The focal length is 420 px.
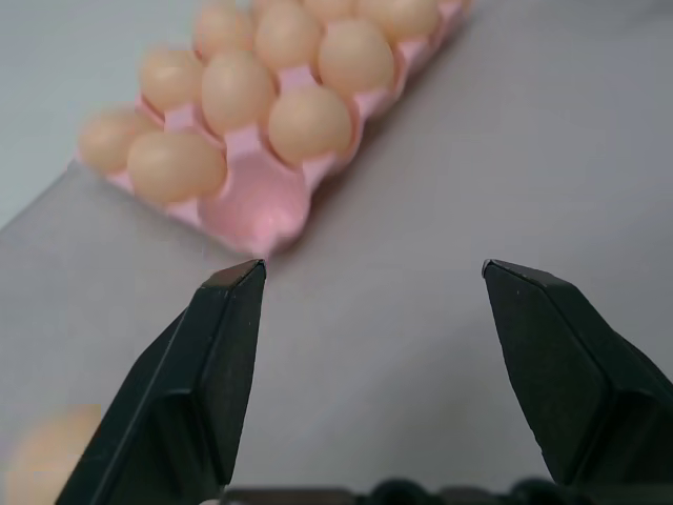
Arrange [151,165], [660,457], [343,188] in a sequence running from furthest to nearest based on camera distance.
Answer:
[343,188]
[151,165]
[660,457]

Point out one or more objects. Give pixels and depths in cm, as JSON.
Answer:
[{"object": "egg", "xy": [41, 458], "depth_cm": 12.0}]

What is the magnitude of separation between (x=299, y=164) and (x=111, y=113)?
0.332 ft

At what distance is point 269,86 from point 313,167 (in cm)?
5.4

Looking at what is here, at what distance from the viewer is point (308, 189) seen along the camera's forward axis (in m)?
0.180

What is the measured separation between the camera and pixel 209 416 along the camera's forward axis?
0.201 feet

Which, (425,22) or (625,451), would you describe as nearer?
(625,451)

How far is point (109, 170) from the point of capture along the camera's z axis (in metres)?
0.197

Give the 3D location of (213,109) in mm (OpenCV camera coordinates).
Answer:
(-59, -69, 198)

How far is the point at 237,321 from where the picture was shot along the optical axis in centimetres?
7.4

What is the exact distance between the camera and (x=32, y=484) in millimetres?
118

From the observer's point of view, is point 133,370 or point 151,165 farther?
point 151,165

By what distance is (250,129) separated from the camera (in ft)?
0.634

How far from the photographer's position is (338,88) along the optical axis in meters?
0.202

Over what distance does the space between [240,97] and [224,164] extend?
3.4cm

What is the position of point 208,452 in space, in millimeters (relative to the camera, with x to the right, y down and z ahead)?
(-20, 32, 65)

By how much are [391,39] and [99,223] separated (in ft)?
0.591

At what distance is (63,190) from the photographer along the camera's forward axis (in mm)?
232
